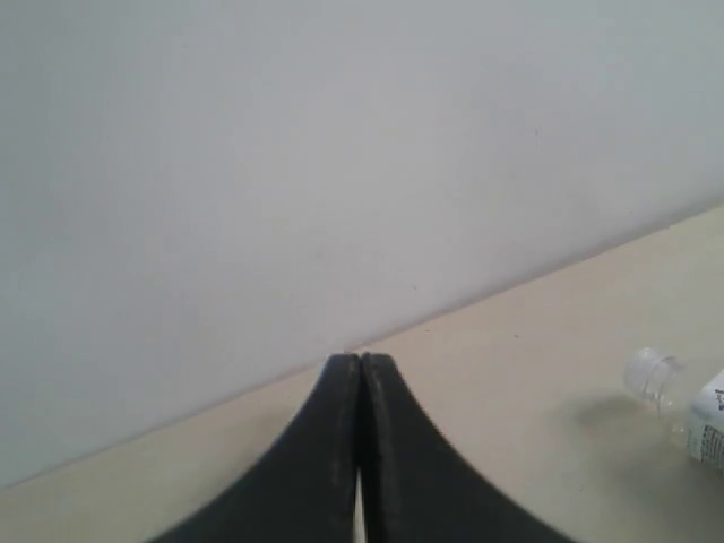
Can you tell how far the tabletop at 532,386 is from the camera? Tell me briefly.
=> I'd say 482 mm.
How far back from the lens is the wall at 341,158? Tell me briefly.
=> Looks like 461 mm.
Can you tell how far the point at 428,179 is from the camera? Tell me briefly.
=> Depth: 497 mm.
